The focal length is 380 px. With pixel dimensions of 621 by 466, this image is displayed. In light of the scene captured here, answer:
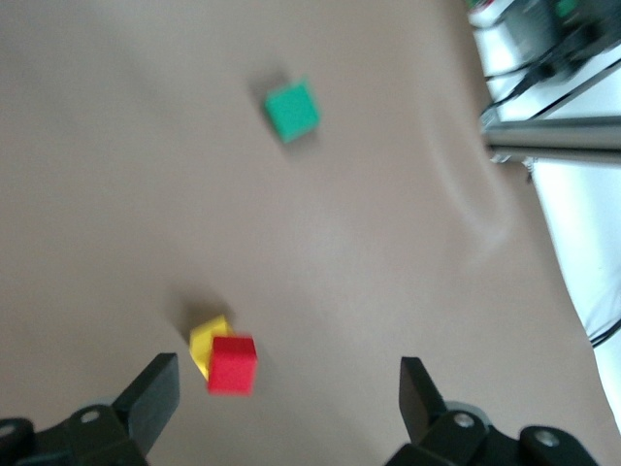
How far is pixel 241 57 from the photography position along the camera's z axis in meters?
0.431

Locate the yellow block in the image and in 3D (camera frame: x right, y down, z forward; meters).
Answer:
(205, 340), at (-0.135, 0.129, 0.468)

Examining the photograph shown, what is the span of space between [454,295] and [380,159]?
0.249 meters

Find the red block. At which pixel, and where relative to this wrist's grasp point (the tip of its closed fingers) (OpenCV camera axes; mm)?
[233,365], offset (-80, 82, 259)

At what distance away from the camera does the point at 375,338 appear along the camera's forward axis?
0.572 metres

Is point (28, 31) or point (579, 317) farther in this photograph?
point (579, 317)

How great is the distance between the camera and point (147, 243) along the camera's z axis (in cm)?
45.8

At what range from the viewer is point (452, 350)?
61.3cm

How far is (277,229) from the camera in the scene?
1.617 ft

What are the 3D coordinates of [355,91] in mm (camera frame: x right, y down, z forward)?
(53, -183, 471)

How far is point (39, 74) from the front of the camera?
0.390 meters

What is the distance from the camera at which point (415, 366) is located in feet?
0.457

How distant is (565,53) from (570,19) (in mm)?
40

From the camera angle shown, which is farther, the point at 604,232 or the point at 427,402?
the point at 604,232

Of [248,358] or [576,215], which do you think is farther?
[576,215]

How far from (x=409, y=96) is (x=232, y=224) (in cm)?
28.4

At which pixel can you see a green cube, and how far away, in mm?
[292, 110], 421 mm

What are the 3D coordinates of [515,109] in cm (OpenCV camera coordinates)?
(28.4, -18.0, 52.4)

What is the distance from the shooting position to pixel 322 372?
56.5 cm

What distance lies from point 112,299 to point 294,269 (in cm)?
23.2
